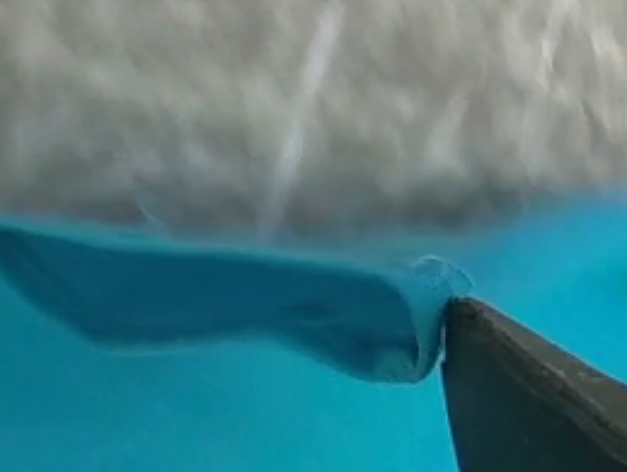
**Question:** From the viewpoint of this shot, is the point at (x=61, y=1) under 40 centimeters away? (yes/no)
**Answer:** Yes

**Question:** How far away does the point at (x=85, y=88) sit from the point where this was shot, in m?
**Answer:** Approximately 0.259 meters.

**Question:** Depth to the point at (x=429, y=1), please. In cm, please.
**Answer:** Approximately 32.1 centimeters.

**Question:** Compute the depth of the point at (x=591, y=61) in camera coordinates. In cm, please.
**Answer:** 37.1 centimeters.

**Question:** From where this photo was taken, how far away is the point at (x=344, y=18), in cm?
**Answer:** It's about 30.3 centimeters away.

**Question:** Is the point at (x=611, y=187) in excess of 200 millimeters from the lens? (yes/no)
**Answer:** Yes

